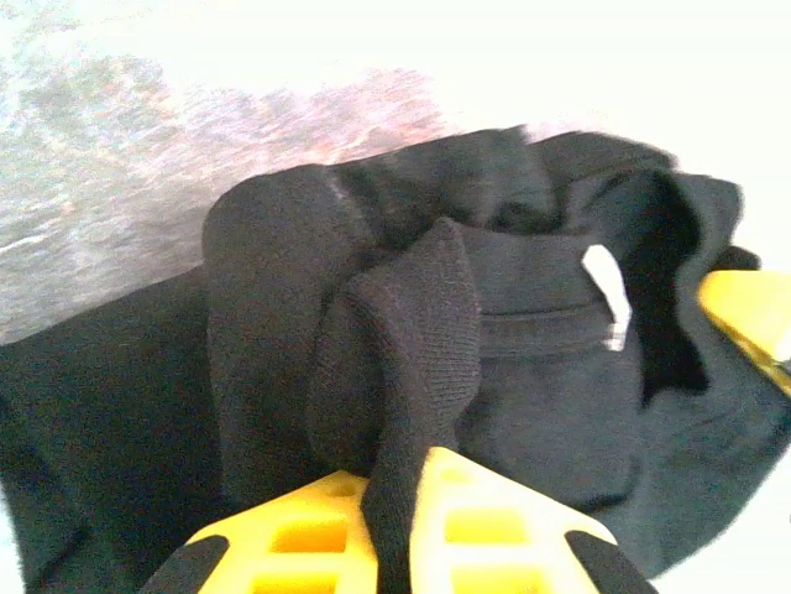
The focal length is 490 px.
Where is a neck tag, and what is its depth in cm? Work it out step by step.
Location: (606, 291)
Opposite edges: (595, 245), (623, 345)
Size in the image = sqrt((623 - 595)^2 + (345 - 245)^2) = 104 px
Physical size ≈ 3.2 cm
Depth = focal length * physical size / size in the image = 490 * 3.2 / 104 = 15.1 cm
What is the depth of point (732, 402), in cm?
19.3
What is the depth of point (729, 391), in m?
0.19
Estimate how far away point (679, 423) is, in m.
0.19
